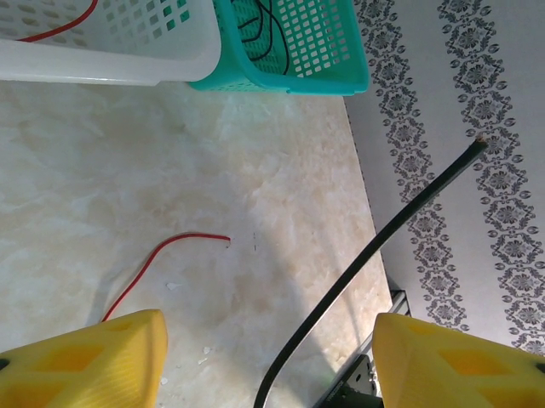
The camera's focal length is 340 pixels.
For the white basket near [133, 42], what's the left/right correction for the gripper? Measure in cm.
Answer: left by 10.8
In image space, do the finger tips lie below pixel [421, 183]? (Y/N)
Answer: Y
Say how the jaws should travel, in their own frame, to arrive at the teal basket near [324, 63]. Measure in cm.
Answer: right by 7.6; up by 4.8; forward by 43.1
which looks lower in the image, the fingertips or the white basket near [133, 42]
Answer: the fingertips
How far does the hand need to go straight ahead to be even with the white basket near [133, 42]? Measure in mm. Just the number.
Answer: 223
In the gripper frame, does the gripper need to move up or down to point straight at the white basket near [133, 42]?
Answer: up
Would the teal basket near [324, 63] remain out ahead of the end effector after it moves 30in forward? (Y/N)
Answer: N
